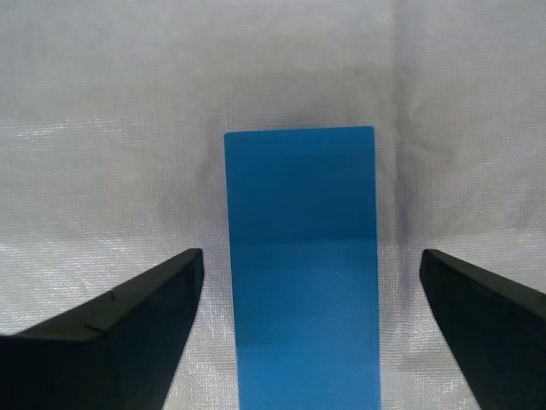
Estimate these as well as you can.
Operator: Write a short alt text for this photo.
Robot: A flat rectangular object lies between two dark gripper fingers on a pale, wrinkled surface.
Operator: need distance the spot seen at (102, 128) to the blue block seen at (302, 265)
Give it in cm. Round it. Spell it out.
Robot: nine centimetres
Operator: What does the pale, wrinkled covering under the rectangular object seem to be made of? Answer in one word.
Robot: Plastic
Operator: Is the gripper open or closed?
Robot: It is open
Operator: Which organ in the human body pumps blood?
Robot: The heart
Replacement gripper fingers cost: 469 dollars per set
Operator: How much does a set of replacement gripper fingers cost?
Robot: 469 dollars
